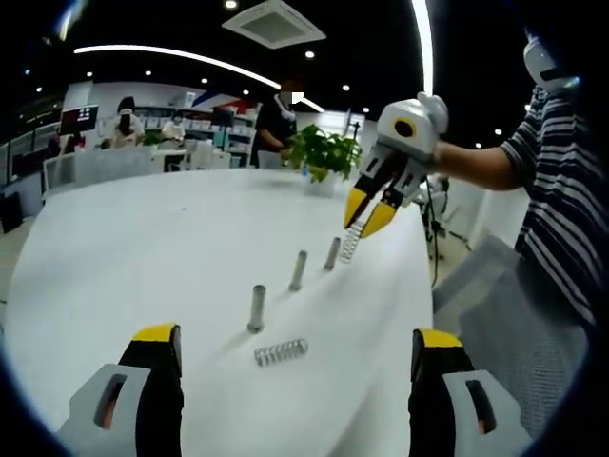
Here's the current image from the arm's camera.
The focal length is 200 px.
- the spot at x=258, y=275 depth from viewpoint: 29.1 cm
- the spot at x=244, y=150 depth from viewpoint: 477.5 cm
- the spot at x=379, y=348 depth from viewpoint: 19.9 cm
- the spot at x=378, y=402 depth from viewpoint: 13.3 cm
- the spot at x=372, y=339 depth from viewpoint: 21.2 cm
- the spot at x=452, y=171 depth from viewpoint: 25.6 cm
